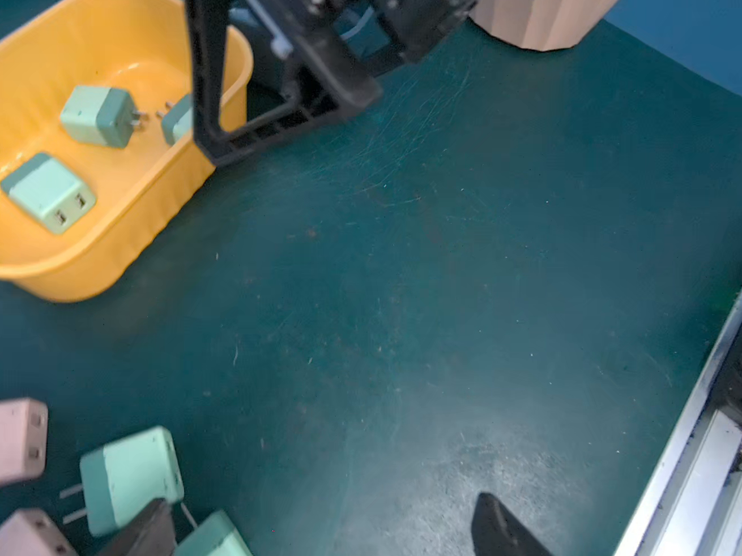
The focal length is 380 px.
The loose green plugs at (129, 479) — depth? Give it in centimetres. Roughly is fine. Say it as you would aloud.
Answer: Twenty centimetres
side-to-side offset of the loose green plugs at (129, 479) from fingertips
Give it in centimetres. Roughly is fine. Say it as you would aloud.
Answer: Ten centimetres to the left
